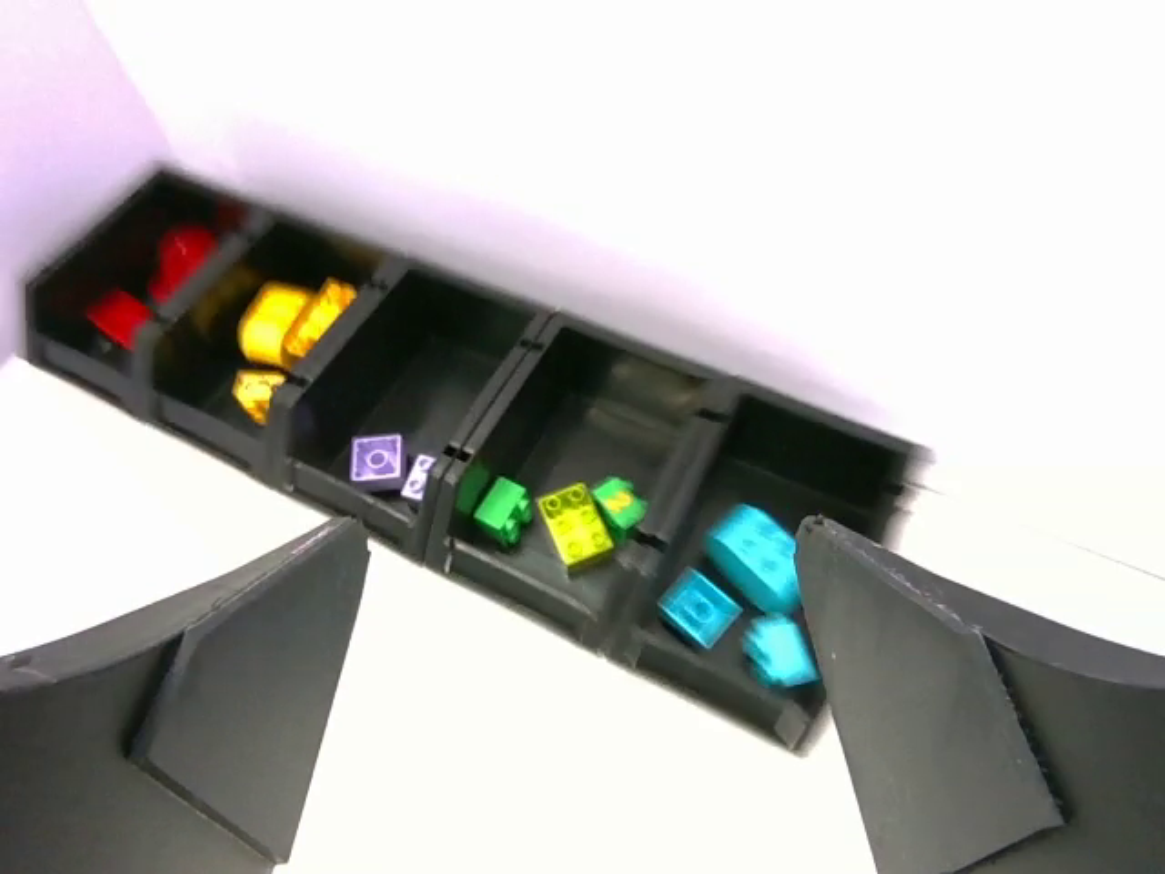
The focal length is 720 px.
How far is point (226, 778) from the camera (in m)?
0.094
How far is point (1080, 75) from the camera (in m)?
0.277
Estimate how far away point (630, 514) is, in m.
0.439
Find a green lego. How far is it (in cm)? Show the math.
Location: (503, 514)
Edge pixels: (490, 534), (522, 487)
Size in the image = sqrt((522 - 490)^2 + (534 - 487)^2) = 57 px
Physical size: about 3.5 cm
Depth = focal length * physical size / size in the image = 720 * 3.5 / 57 = 44.2 cm
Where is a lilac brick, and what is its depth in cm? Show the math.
Location: (377, 456)
Edge pixels: (352, 462), (403, 462)
Size in the image = 403 - 352 = 51 px
Physical size: about 3.4 cm
Depth = focal length * physical size / size in the image = 720 * 3.4 / 51 = 48.0 cm
